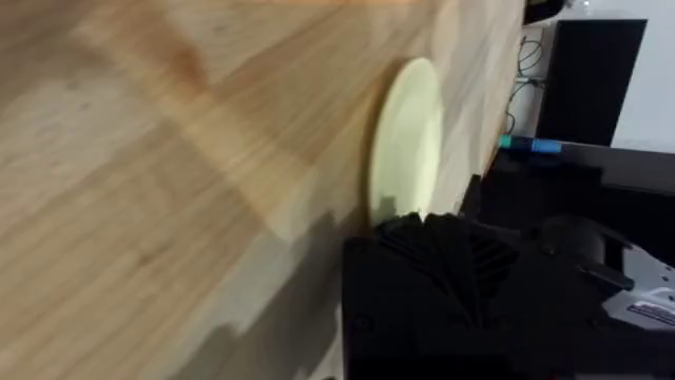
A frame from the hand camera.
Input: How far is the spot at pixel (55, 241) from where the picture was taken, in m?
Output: Around 0.068 m
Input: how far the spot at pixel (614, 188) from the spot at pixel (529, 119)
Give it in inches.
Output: Around 23.1 in
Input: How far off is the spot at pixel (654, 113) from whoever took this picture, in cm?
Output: Around 189.5 cm
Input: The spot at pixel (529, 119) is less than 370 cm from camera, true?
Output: Yep
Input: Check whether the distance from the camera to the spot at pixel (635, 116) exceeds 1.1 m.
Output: Yep
